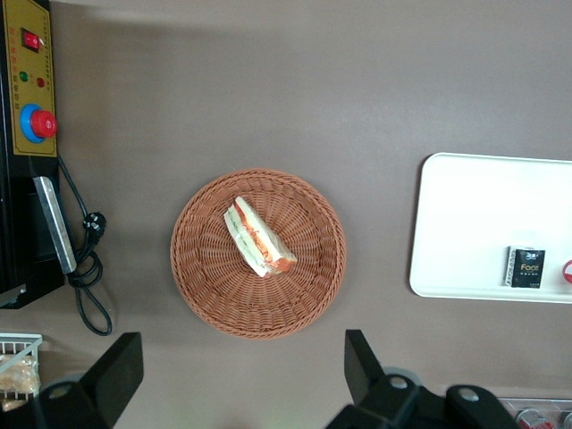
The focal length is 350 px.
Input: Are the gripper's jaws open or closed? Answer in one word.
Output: Open
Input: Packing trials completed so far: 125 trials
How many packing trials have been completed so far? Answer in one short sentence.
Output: So far, 125 packing trials have been completed.
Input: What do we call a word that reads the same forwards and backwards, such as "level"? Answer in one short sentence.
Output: It is called a palindrome.
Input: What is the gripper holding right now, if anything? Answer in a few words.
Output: Nothing, it is empty.
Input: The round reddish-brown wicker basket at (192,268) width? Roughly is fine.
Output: The width across the round reddish-brown wicker basket at (192,268) works out to 11 inches.
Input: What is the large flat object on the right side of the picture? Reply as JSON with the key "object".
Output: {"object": "white tray"}
